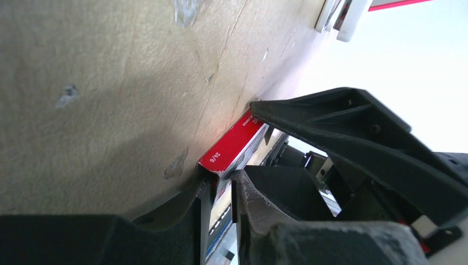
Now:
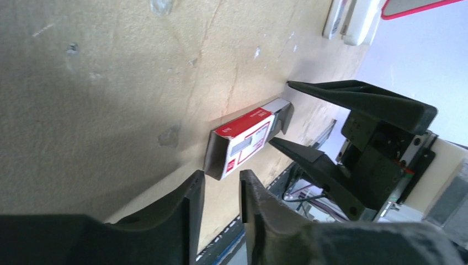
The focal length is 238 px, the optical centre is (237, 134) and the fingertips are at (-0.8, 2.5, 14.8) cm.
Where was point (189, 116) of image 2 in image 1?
[197, 139]
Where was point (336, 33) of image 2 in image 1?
[329, 26]
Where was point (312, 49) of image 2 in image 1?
[305, 43]
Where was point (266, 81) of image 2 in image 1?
[266, 83]
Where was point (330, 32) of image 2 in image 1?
[324, 25]
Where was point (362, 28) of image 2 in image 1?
[356, 25]
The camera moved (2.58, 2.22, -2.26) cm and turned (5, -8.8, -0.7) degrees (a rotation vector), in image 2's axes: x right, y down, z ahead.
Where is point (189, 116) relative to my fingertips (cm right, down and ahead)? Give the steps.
Same point in image 1: (197, 139)
Lens distortion: small
Corrected for the turn = (197, 139) rotated by (-5, 8.8, 0.7) degrees = (234, 159)
Disparity in x = 234 - 189 = 45 px
Pixels from centre = 234 - 237 = -3 px
Depth = (focal length × move right - pixels from centre × move ahead) / disparity = (238 × 2.58 - (-3) × (-2.26)) / 45 = (614.04 - 6.78) / 45 = 607.26 / 45 = 13.5 cm
Right of the camera = (x - centre x) × depth / focal length = (189 - 237) × 13.5 / 238 = -2.7 cm
Down from the camera = (y - centre y) × depth / focal length = (116 - 134) × 13.5 / 238 = -1.0 cm
From the fingertips = (right, down, depth) - fingertips = (-2.7, -1.0, 13.5) - (-0.8, 2.5, 14.8) = (-1.9, -3.5, -1.3) cm
Would the fingertips close on that exact spot? no
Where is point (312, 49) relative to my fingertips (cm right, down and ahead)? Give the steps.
Same point in image 1: (305, 43)
Lens distortion: small
Corrected for the turn = (305, 43) rotated by (-5, 8.8, 0.7) degrees = (345, 63)
Disparity in x = 345 - 312 = 33 px
Pixels from centre = 345 - 237 = 108 px
Depth = (focal length × move right - pixels from centre × move ahead) / disparity = (238 × 2.58 - 108 × (-2.26)) / 33 = (614.04 - (-244.08)) / 33 = 858.12 / 33 = 26.0 cm
Right of the camera = (x - centre x) × depth / focal length = (312 - 237) × 26.0 / 238 = 8.2 cm
Down from the camera = (y - centre y) × depth / focal length = (49 - 134) × 26.0 / 238 = -9.3 cm
From the fingertips = (right, down, depth) - fingertips = (8.2, -9.3, 26.0) - (-0.8, 2.5, 14.8) = (9.0, -11.8, 11.2) cm
Would the fingertips close on that exact spot? no
